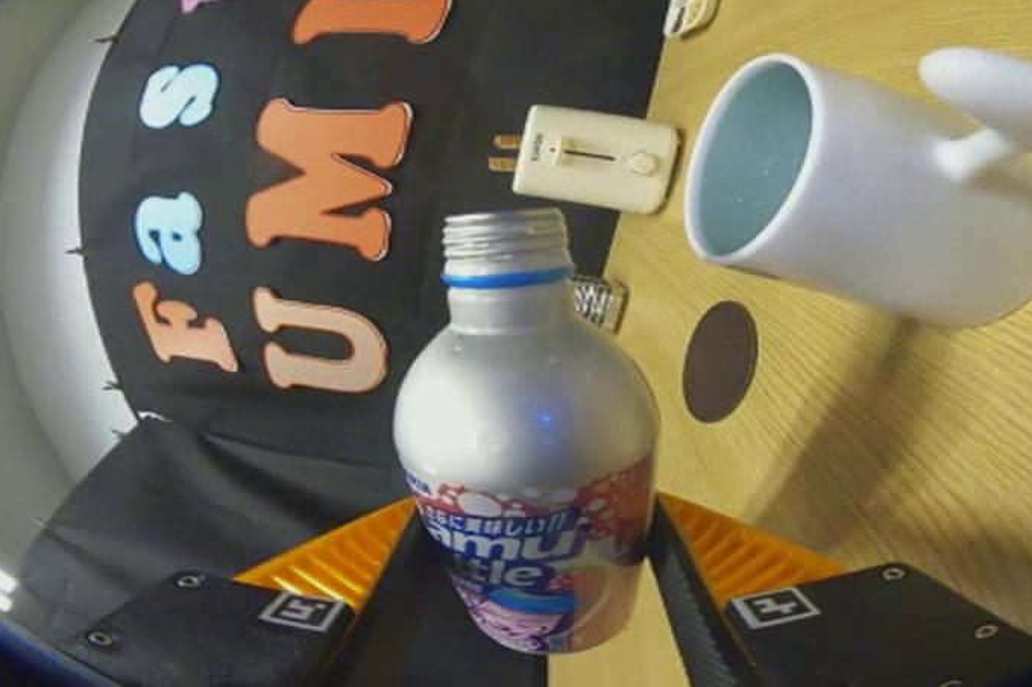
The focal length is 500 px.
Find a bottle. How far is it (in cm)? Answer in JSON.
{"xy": [525, 417], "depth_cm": 9.5}
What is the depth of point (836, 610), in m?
0.06
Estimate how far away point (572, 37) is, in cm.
68.9
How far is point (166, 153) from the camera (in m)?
0.79
